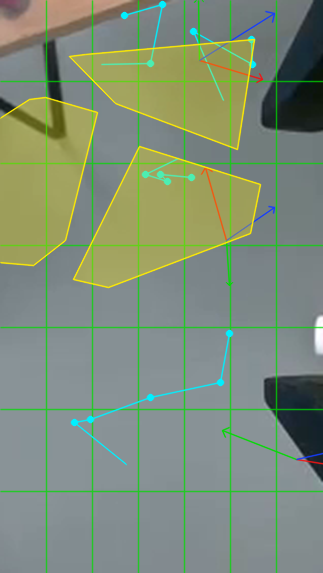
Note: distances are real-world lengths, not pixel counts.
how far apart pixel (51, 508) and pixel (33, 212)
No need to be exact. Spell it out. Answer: ten inches
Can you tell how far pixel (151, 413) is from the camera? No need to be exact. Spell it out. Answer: twenty inches
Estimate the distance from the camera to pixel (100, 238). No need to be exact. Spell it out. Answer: twenty-one inches
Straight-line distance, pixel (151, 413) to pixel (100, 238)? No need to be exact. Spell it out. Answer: six inches
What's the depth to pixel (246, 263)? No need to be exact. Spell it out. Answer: nineteen inches
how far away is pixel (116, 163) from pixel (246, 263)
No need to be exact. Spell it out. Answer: five inches
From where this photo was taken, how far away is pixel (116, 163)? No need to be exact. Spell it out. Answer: twenty-one inches
